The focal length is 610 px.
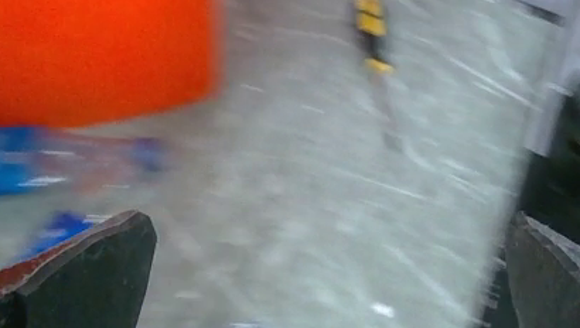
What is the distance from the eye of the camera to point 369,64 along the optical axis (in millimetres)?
651

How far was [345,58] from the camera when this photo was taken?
659mm

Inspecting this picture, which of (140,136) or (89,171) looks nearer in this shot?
(89,171)

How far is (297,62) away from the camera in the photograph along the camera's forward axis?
65.3cm

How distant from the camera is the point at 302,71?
645mm

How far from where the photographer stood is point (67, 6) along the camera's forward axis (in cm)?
47.5

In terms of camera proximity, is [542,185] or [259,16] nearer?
[542,185]

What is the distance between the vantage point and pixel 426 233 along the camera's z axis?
0.541 meters

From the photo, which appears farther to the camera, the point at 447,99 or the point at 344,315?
the point at 447,99

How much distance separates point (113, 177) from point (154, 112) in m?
0.084

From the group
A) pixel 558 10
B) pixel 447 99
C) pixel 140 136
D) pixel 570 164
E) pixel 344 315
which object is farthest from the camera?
pixel 558 10

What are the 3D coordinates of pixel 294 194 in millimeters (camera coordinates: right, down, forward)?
(6, 28, 561)

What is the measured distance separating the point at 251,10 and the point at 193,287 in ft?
1.098

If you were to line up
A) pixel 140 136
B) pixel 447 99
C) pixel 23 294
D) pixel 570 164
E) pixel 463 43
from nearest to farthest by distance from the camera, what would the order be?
pixel 23 294 → pixel 570 164 → pixel 140 136 → pixel 447 99 → pixel 463 43

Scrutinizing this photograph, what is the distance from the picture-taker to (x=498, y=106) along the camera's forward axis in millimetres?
628

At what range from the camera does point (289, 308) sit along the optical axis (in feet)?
1.638

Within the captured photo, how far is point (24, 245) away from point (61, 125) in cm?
12.0

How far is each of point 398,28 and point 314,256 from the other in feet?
0.996

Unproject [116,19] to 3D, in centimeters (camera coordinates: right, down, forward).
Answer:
(-13.6, -11.6, 49.9)

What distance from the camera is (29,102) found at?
55.4 centimetres

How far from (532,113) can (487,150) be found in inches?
3.07

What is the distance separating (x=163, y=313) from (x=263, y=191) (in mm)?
137

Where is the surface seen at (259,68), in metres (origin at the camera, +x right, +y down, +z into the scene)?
(-0.030, -0.100, 0.647)
